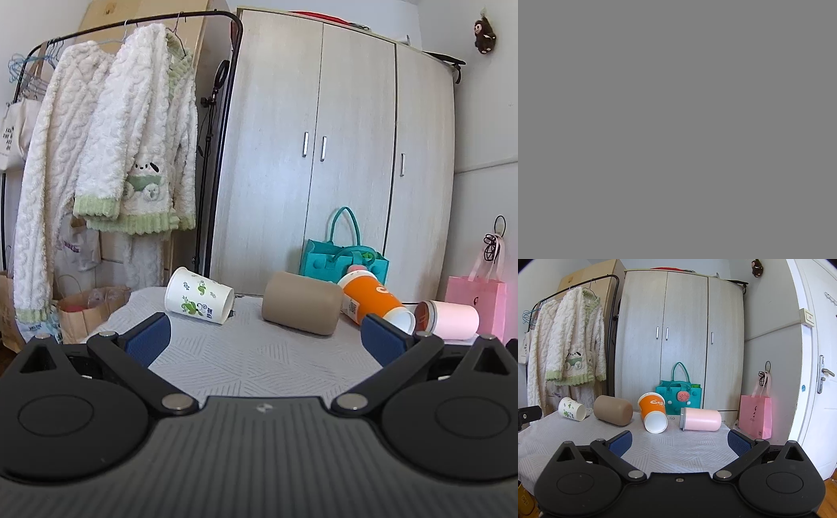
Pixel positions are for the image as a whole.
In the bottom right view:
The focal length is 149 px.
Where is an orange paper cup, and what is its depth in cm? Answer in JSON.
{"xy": [653, 412], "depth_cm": 35.8}
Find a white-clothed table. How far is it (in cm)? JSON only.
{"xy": [677, 450], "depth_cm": 29.8}
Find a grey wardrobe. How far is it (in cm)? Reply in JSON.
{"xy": [681, 338], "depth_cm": 105.6}
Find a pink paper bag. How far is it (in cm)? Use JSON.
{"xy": [755, 416], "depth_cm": 87.4}
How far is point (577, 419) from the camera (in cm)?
36.2
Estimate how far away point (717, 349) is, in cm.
111.4
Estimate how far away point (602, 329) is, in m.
0.89
